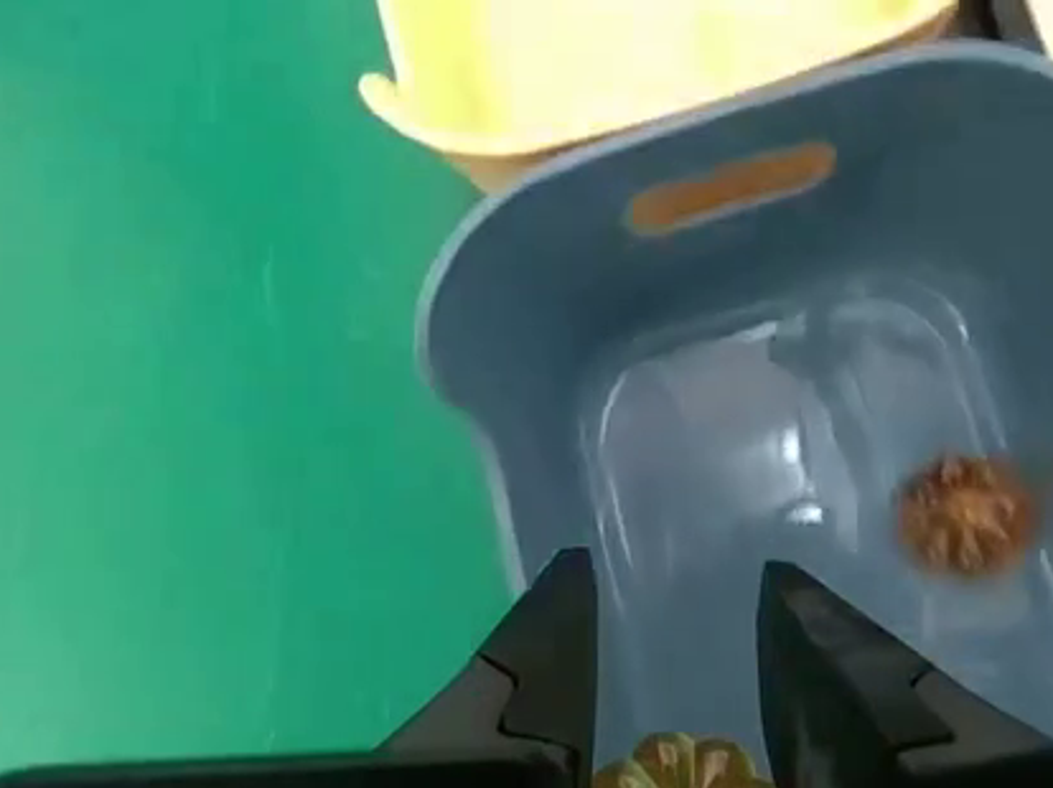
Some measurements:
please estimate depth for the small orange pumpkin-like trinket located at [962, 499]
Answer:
Approx. 6.3 inches.
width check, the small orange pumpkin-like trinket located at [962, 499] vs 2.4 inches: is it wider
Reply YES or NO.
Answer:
NO.
